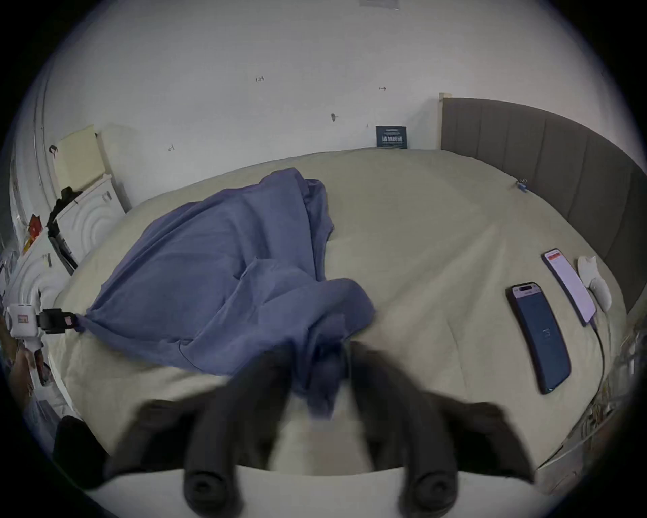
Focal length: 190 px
**Question:** Identify whichever of the spot at pixel (431, 202) and the spot at pixel (482, 264) lies farther from the camera.
**Answer:** the spot at pixel (431, 202)

**Question:** How do the spot at pixel (244, 295) and the spot at pixel (379, 202) compare, which is closer to the camera?
**Answer:** the spot at pixel (244, 295)

**Question:** Work out how far the spot at pixel (454, 141) is from the camera's viewpoint. (in centimetres)
**Answer:** 66.1 cm

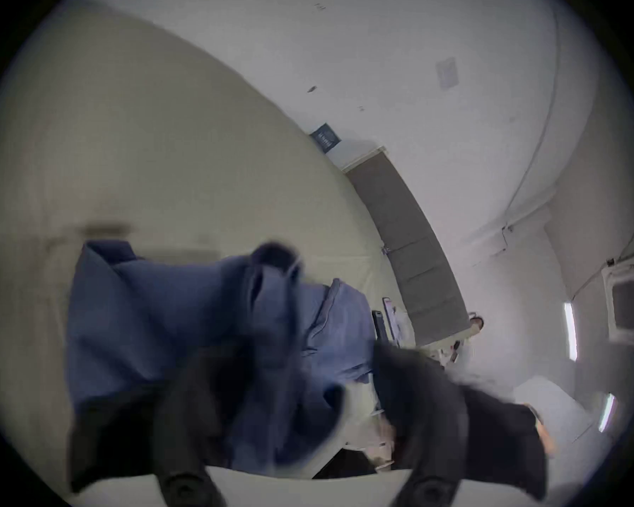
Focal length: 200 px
**Question:** Identify whichever of the spot at pixel (378, 287) and the spot at pixel (214, 239) lies farther from the camera.
**Answer:** the spot at pixel (378, 287)

**Question:** How do the spot at pixel (284, 145) and the spot at pixel (405, 113) compare, which is closer to the camera?
**Answer:** the spot at pixel (284, 145)

**Question:** Work out how far the spot at pixel (350, 121) is from the camera's viewpoint. (in centimetres)
**Answer:** 98.5 cm

